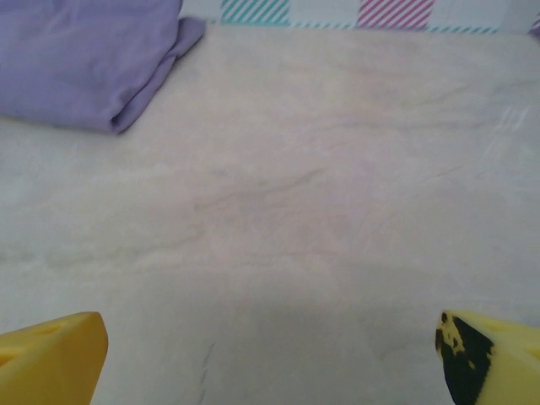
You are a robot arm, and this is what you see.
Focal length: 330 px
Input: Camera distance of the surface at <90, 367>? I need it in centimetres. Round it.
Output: 9 cm.
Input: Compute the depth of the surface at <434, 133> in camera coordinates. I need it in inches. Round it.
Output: 10 in.
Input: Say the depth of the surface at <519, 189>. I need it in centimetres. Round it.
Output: 23 cm.
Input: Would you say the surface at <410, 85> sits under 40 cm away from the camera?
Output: Yep.
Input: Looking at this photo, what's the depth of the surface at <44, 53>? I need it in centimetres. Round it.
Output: 31 cm.
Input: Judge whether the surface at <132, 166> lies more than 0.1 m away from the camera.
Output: Yep.
